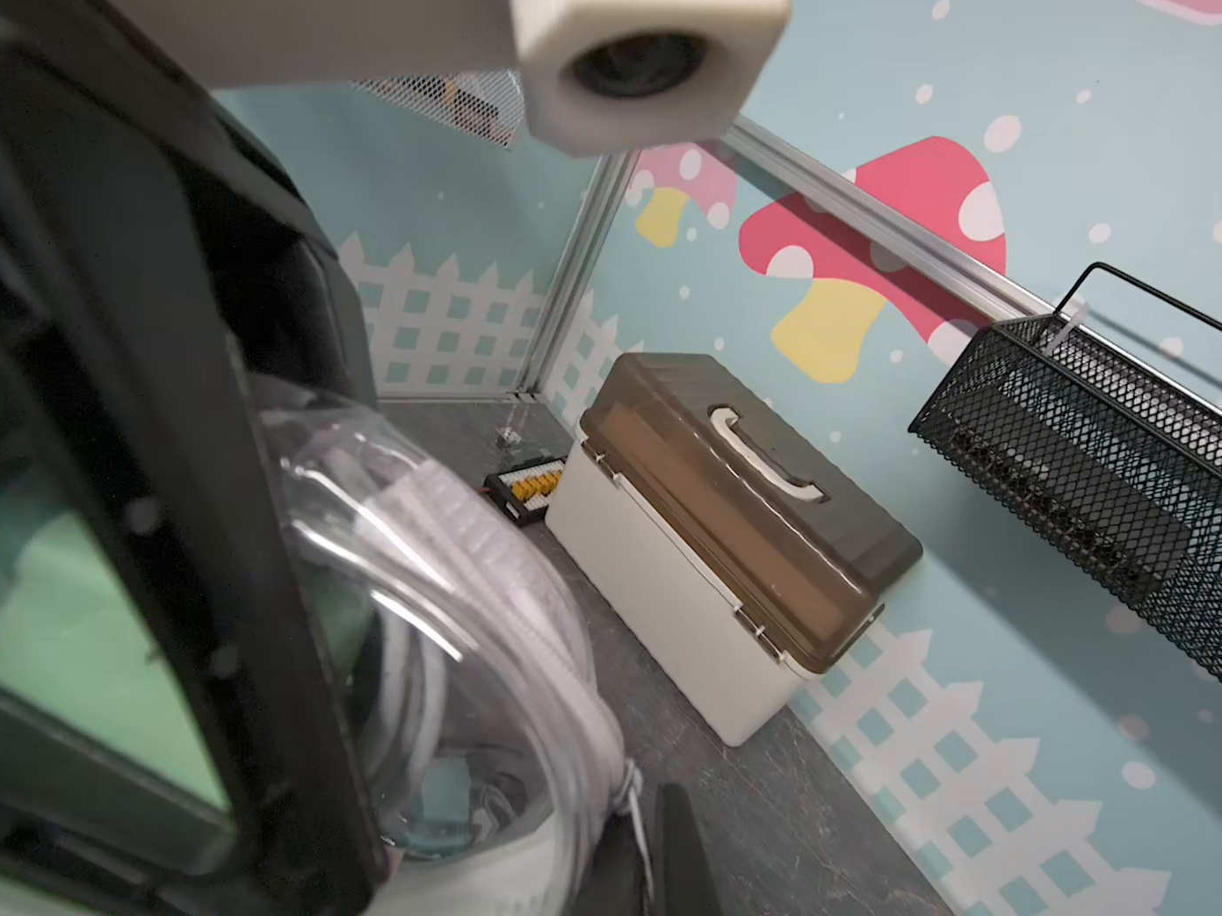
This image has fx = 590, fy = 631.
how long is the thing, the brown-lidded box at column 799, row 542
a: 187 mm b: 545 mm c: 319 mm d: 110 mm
c

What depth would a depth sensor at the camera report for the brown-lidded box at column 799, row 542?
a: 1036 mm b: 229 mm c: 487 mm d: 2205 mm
c

